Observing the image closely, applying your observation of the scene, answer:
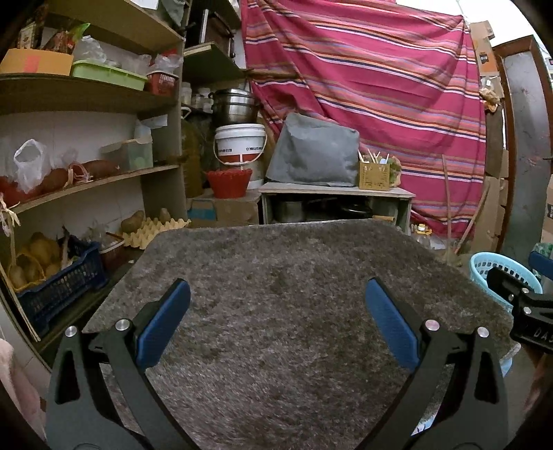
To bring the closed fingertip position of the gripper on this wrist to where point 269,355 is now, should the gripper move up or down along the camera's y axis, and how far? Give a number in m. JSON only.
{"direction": "down", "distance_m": 0.128}

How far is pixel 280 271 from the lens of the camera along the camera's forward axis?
0.413m

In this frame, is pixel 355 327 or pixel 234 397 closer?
pixel 234 397

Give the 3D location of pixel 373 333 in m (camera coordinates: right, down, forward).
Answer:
(0.129, 0.151, 0.236)

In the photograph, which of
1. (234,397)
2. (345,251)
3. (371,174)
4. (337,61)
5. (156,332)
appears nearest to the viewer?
(156,332)

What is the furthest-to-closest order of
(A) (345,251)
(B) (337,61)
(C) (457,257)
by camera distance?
(C) (457,257)
(B) (337,61)
(A) (345,251)

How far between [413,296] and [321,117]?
1165mm

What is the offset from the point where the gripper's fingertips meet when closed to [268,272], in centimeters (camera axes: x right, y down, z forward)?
(-1.5, 6.6, 28.1)

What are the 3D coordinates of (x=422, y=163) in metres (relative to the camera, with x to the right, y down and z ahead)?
(1.012, -0.397, 1.195)

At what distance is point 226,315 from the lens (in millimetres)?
292

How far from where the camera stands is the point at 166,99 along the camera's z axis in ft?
2.276

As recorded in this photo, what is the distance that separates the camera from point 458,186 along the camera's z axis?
1.180 meters

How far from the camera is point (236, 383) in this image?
182 mm

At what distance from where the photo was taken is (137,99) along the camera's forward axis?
586 millimetres

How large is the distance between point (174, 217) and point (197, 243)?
1.679 feet

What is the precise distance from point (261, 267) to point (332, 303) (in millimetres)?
174

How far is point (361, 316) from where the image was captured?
27.2 centimetres

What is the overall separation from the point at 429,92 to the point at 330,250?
4.719 ft

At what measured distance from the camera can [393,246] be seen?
47.4cm

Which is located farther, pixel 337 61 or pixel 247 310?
pixel 337 61

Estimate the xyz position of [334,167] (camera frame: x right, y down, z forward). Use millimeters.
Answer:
(284, -261, 1005)

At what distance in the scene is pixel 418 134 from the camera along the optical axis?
1137 mm

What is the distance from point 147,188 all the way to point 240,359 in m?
0.991

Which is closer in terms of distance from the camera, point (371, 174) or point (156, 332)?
point (156, 332)

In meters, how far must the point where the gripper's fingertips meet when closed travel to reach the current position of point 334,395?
0.159

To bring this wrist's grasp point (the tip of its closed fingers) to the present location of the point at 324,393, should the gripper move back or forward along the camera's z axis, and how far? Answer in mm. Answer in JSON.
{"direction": "forward", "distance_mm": 33}

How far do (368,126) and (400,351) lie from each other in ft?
4.555
